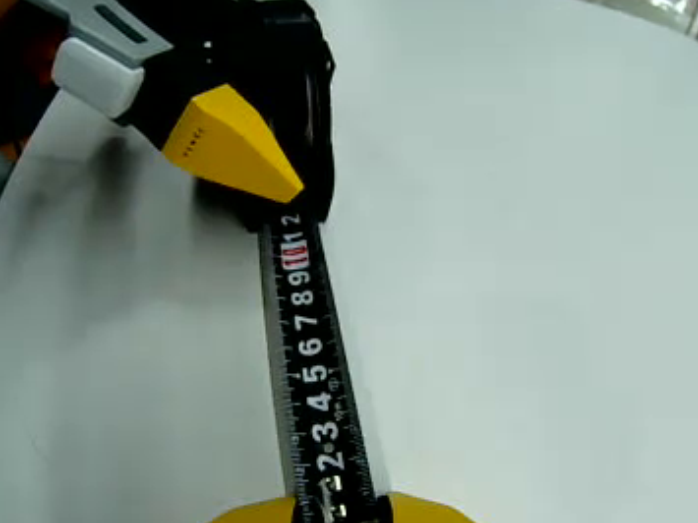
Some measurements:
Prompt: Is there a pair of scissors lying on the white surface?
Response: No, there are no scissors on the white surface.

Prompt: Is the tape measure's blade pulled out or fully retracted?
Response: The blade is pulled partly out of its case.

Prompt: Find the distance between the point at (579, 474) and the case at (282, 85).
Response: ~19.1 cm

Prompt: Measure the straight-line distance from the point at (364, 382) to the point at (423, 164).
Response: ~11.5 cm

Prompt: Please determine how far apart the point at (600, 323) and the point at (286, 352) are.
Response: ~13.3 cm

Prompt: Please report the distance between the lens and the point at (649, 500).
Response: ~11.4 cm

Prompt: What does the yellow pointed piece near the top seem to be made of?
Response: It seems to be made of plastic.

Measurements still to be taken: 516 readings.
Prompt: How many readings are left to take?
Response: 516 readings

